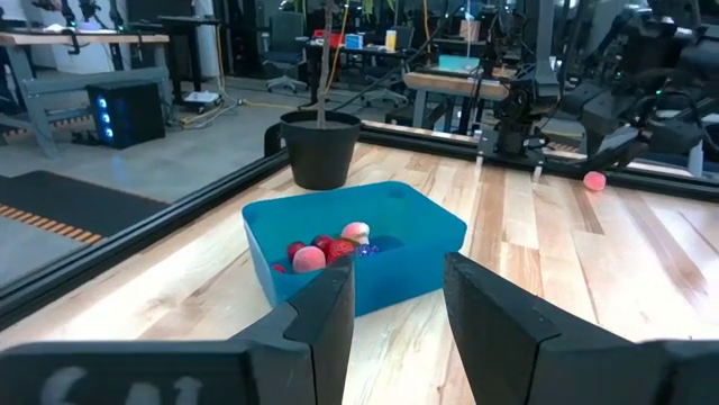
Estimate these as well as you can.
camera depth of the spot at (403,219) ... 0.4 metres
the spot at (410,24) z distance from camera ... 4.4 metres
the spot at (117,20) distance from the spot at (385,104) ... 3.1 metres
the spot at (136,50) distance to camera ... 3.4 metres
sensor-to-spot at (75,302) distance ... 0.3 metres
distance camera to the spot at (385,104) ... 5.0 metres
depth to the spot at (117,20) ... 3.2 metres
the spot at (80,191) depth ... 2.3 metres
